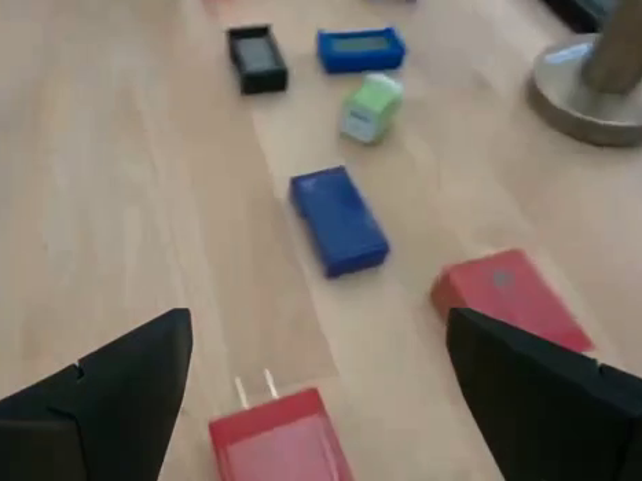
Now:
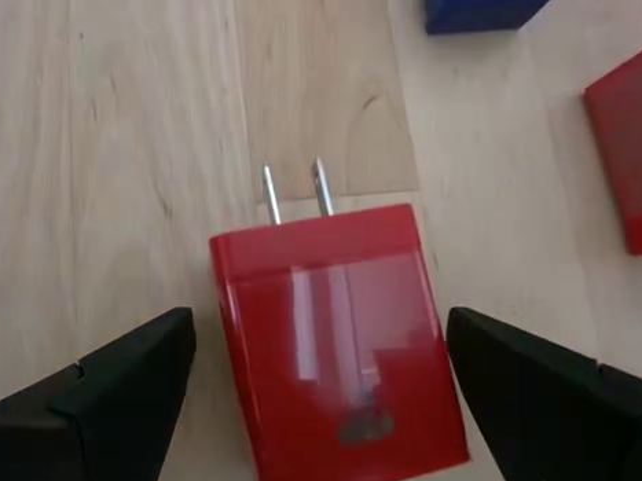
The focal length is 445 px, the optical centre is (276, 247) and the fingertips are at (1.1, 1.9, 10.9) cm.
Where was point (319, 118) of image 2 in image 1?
[267, 342]
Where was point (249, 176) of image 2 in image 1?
[230, 384]
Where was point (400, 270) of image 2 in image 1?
[312, 426]
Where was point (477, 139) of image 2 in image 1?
[368, 335]
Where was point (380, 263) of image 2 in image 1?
[299, 424]
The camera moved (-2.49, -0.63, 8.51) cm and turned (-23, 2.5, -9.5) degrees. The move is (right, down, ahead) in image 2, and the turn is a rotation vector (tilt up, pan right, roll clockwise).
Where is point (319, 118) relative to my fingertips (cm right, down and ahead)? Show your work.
Match in image 1: (267, 342)
Lens distortion: small
With the camera's turn undone = (267, 342) rotated by (23, -2.5, 9.5) degrees = (247, 157)
Parallax in x = 247 − 319 = -72 px
Pixels from centre = 247 − 276 = -29 px
Depth = (focal length × move right − pixels from centre × move ahead) / parallax = (445 × (-2.49) − (-29) × 8.51) / (-72) = (-1108.05 − (-246.79)) / (-72) = -861.26 / (-72) = 12.0 cm
Right of the camera = (x − centre x) × depth / focal length = (319 − 276) × 12.0 / 445 = 1.2 cm
Down from the camera = (y − centre y) × depth / focal length = (118 − 247) × 12.0 / 445 = -3.5 cm
Offset = (right, down, depth) − fingertips = (1.2, -3.5, 12.0) − (1.1, 1.9, 10.9) = (0.1, -5.4, 1.1) cm
Between the fingers? no
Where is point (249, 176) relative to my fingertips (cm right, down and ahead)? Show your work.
Match in image 1: (230, 384)
Lens distortion: small
With the camera's turn undone = (230, 384) rotated by (23, -2.5, 9.5) degrees = (205, 191)
Parallax in x = 205 − 249 = -44 px
Pixels from centre = 205 − 276 = -71 px
Depth = (focal length × move right − pixels from centre × move ahead) / parallax = (445 × (-2.49) − (-71) × 8.51) / (-44) = (-1108.05 − (-604.21)) / (-44) = -503.84 / (-44) = 11.5 cm
Right of the camera = (x − centre x) × depth / focal length = (249 − 276) × 11.5 / 445 = -0.7 cm
Down from the camera = (y − centre y) × depth / focal length = (176 − 247) × 11.5 / 445 = -1.8 cm
Offset = (right, down, depth) − fingertips = (-0.7, -1.8, 11.5) − (1.1, 1.9, 10.9) = (-1.8, -3.7, 0.6) cm
Between the fingers? no
